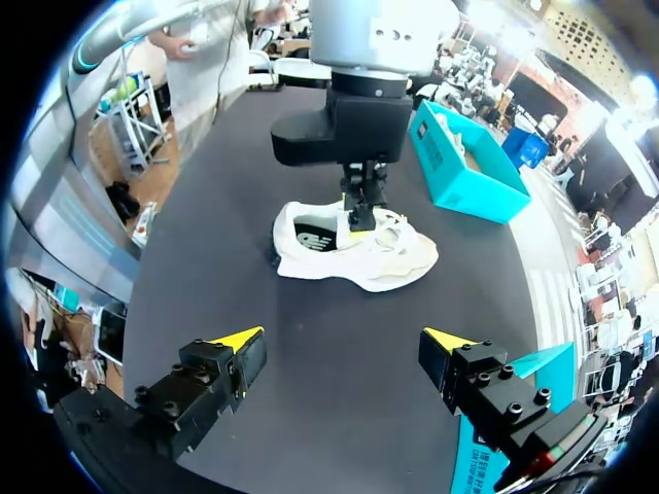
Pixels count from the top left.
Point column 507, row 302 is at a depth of 426 mm.
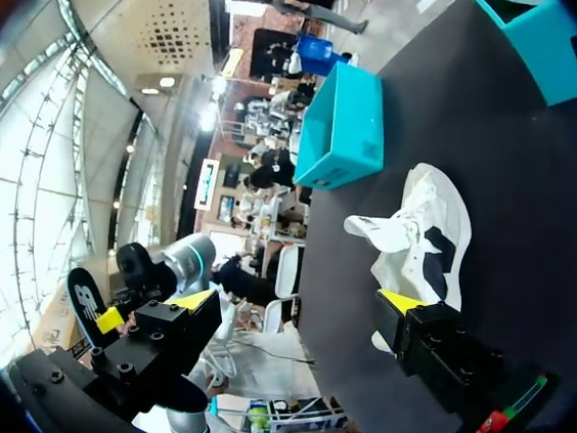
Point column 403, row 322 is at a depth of 74 mm.
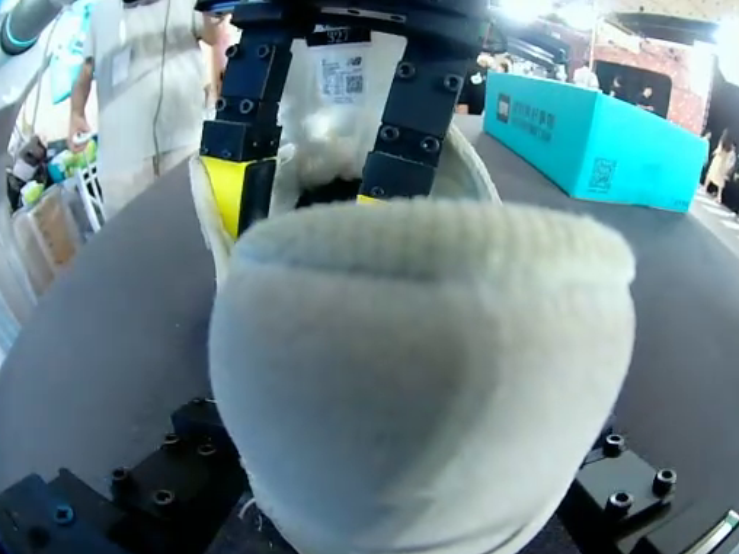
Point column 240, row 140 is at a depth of 89 mm.
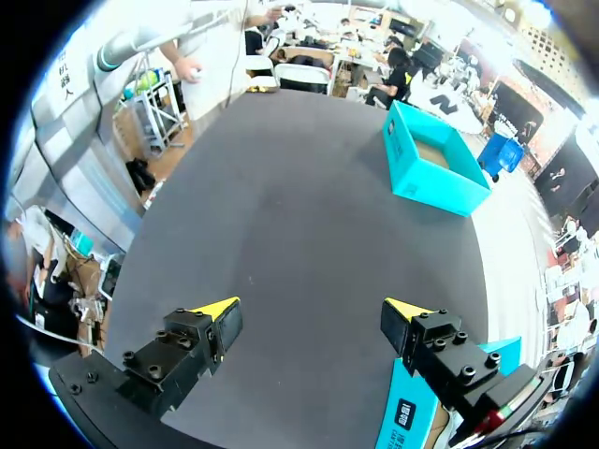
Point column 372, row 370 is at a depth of 289 mm.
